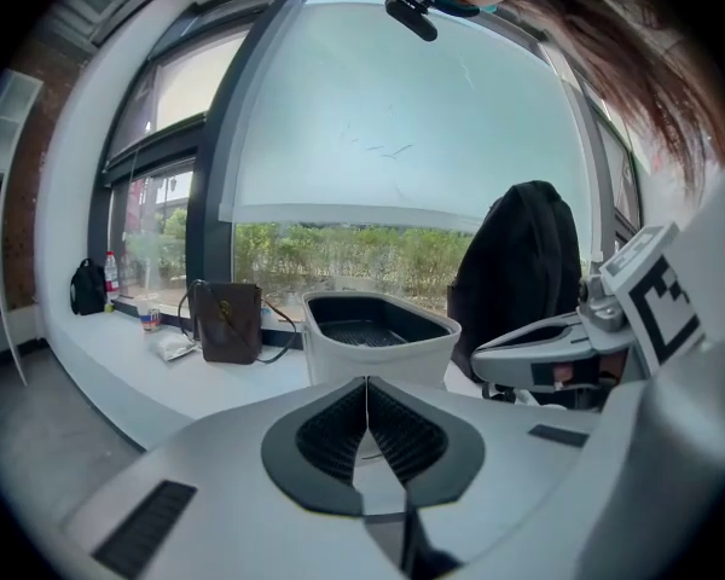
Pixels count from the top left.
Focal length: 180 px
Prompt: Camera distance of the spot at (325, 288)?
Response: about 53.4 centimeters

Prompt: Could you work out the distance between the spot at (467, 260) and the spot at (325, 288)?
Response: about 38.2 centimeters

Prompt: I want to know how far the spot at (353, 243) is from the camera.
Response: about 50.9 centimeters

Prompt: Tell me the distance from the camera to the spot at (467, 260).
Response: about 36.2 centimeters

